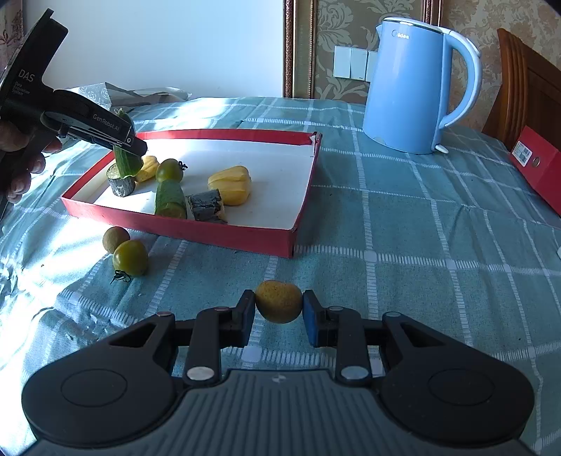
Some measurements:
- Given the point at (352, 209) and the red tray at (224, 233), return the one farther from the camera.
= point at (352, 209)
- At what distance from the camera does the tablecloth at (421, 246) appear? (Unit: metres) Number only.
= 0.242
- Please tell me the depth of the point at (162, 145) as seen from the camera. (Unit: metres) Number only.
= 0.387
